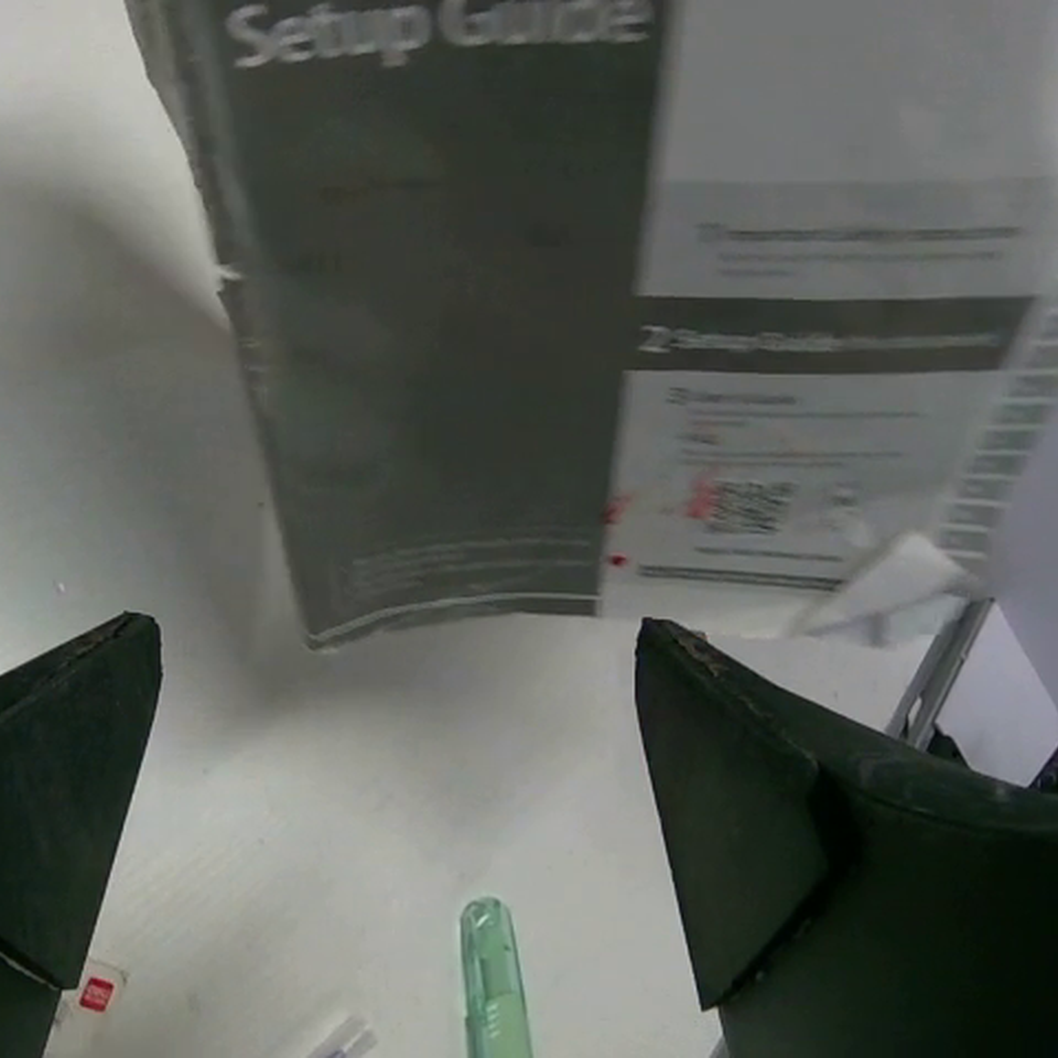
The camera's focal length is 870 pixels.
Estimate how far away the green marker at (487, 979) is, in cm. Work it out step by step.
Real size ≈ 2.3 cm
Edges: (466, 983), (518, 975)
Apparent size = sqrt((518 - 466)^2 + (983 - 975)^2) = 53 px
Distance = focal length * real size / apparent size = 870 * 2.3 / 53 = 37.8 cm
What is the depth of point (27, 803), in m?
0.102
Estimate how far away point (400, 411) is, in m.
0.203
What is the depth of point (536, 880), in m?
0.393
